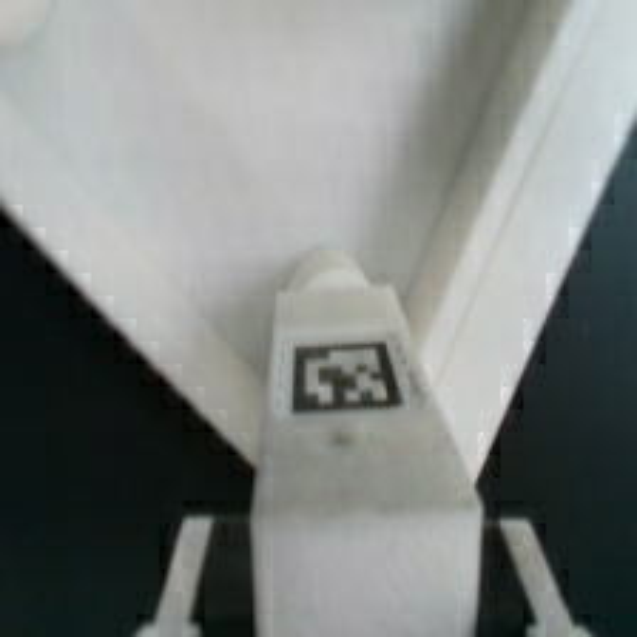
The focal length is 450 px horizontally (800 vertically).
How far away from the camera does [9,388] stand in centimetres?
14.4

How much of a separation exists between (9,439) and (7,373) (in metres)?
0.012

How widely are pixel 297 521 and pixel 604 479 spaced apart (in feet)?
0.524

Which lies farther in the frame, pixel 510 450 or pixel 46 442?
pixel 510 450

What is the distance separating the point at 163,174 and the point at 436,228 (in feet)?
0.289

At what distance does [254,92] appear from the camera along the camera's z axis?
0.139m

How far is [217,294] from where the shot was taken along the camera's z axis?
145 millimetres

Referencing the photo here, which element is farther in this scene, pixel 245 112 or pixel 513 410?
pixel 513 410

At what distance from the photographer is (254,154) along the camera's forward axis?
142mm

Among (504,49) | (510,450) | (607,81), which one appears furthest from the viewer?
(510,450)

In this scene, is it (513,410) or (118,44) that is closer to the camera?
(118,44)

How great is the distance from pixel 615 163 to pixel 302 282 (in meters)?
0.114

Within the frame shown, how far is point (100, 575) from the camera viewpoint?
0.155 m

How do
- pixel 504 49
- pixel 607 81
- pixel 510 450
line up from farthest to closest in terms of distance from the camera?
pixel 510 450 → pixel 504 49 → pixel 607 81

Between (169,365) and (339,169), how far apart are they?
0.063 m

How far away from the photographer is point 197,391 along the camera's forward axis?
0.123 meters

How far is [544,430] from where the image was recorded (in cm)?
16.9

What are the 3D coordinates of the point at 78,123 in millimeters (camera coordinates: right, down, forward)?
(-73, -32, 135)

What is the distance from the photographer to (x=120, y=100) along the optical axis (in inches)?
5.33

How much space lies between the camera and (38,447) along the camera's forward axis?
5.79 inches

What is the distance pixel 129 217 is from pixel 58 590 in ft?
0.254

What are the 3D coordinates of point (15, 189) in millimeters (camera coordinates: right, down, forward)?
(-81, -18, 118)

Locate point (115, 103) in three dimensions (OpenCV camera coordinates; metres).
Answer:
(-0.062, -0.035, 0.135)
